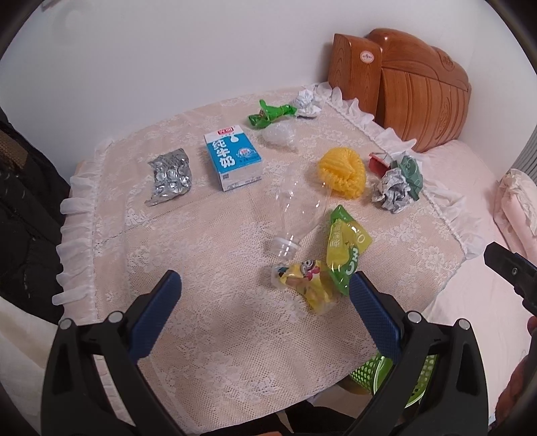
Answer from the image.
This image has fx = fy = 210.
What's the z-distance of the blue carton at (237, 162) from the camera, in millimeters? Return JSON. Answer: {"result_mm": 276}
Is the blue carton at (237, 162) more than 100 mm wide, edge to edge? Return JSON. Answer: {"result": false}
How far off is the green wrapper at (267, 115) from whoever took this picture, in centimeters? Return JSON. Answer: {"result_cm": 34.6}
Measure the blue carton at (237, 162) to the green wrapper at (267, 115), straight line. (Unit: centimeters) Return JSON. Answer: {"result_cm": 13.8}
